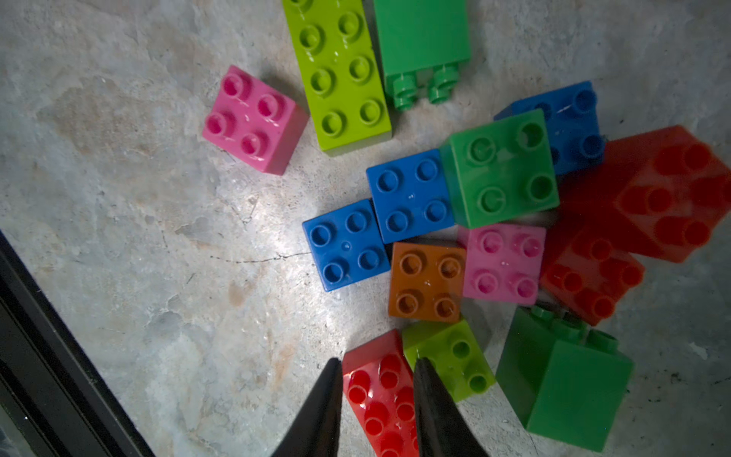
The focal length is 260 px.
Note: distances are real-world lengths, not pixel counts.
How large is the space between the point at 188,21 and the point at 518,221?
0.181 metres

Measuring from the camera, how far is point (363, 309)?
13.4cm

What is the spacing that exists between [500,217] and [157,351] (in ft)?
0.605

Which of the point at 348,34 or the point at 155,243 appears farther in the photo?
the point at 155,243

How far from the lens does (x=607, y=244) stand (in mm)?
104

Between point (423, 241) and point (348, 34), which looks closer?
point (348, 34)

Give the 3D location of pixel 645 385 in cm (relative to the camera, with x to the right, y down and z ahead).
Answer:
(14.1, 7.7, 13.2)

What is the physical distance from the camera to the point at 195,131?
12.6cm

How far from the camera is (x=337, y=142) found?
0.107 meters

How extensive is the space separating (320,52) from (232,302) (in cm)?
12.0

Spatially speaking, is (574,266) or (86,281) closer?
(574,266)

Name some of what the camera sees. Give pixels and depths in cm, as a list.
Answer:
- red oblong brick (379, 395): 11.9 cm
- lime oblong brick (339, 75): 10.3 cm
- single pink brick (254, 119): 10.7 cm

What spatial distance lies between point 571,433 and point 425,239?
93 mm

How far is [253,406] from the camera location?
14.3cm

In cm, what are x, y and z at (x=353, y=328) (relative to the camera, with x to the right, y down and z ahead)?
(-1.0, 5.0, 13.5)

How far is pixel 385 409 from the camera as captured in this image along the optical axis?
11.9 cm

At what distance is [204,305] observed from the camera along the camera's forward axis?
137 millimetres

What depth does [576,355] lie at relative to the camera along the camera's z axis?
101 millimetres
